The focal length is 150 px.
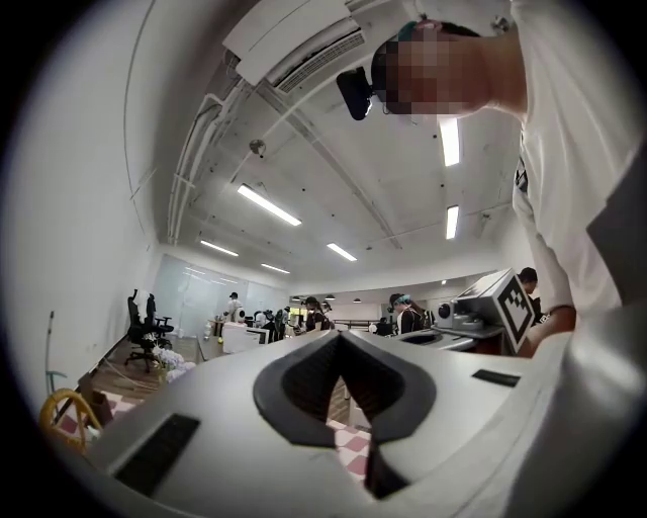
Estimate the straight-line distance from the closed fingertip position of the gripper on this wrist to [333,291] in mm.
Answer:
5354

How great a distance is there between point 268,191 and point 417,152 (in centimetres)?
281.7

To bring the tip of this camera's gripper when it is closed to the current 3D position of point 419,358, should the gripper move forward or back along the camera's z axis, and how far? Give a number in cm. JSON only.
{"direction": "back", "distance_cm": 5.2}

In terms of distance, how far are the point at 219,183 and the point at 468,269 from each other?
6493 millimetres

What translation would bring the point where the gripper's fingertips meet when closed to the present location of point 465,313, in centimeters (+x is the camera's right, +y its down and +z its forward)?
(14.4, 1.3, 2.7)

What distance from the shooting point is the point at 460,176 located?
2018 mm

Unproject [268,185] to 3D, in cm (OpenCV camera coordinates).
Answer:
(-129.2, -140.0, 279.9)

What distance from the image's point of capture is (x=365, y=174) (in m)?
2.356

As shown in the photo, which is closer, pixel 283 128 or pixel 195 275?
pixel 283 128

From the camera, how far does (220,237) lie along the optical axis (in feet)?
14.411

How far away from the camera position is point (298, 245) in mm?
5168

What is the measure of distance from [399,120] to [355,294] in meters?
4.881

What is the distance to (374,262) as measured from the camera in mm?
4940

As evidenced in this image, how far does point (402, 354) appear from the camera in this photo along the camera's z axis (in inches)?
2.52

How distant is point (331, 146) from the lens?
6.278ft

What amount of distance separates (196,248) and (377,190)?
5.277 meters

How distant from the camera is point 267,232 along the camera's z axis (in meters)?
4.428

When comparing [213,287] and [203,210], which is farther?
[213,287]

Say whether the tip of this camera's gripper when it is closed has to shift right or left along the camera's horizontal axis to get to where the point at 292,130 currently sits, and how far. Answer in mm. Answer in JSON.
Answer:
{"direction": "left", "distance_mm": 521}

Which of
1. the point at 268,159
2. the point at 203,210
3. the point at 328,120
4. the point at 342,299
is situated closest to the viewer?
the point at 328,120

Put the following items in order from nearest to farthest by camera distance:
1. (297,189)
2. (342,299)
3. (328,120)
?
(328,120) → (297,189) → (342,299)

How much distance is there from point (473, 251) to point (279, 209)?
195.79 inches

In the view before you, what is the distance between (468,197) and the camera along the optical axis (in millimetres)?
2419

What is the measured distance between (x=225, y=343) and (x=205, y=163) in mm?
2554

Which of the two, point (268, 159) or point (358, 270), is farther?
point (358, 270)

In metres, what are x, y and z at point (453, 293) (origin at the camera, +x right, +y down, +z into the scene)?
(3.909, 1.261, 4.148)

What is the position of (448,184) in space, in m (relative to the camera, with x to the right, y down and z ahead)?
(2.096, -1.281, 2.252)
